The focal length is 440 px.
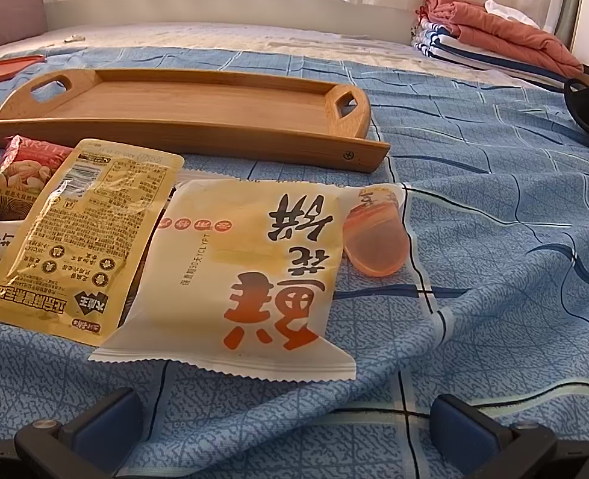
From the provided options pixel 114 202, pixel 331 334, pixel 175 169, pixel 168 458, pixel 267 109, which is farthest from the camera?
pixel 267 109

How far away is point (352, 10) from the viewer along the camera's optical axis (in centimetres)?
158.5

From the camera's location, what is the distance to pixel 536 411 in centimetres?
13.7

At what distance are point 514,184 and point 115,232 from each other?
29.7 centimetres

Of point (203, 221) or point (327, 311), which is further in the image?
point (203, 221)

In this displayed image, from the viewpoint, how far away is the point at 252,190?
0.207m

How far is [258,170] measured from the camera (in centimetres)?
32.6

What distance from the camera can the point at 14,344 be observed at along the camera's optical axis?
0.467 ft

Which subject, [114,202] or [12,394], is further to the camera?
[114,202]

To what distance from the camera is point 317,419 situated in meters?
0.138

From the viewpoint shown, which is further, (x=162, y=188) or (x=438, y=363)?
(x=162, y=188)

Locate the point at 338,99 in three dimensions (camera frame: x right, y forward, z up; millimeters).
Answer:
(49, 490, 159)

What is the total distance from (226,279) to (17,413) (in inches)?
3.66

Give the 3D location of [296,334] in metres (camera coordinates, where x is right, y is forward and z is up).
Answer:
(0.001, 0.146, -0.031)

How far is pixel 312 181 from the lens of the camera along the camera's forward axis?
0.322 meters

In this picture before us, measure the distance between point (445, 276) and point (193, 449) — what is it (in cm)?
15.6

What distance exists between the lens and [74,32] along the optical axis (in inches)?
52.34

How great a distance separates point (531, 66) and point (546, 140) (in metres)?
0.909

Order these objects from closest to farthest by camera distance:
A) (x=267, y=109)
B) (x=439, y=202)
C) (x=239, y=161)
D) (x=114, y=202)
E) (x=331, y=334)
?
(x=331, y=334)
(x=114, y=202)
(x=439, y=202)
(x=239, y=161)
(x=267, y=109)

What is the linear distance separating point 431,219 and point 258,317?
0.176 m

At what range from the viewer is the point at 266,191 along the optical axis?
20.7cm

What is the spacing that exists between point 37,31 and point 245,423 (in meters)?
1.904

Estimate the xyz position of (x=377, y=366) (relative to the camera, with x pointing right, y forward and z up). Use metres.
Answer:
(0.027, 0.142, -0.041)
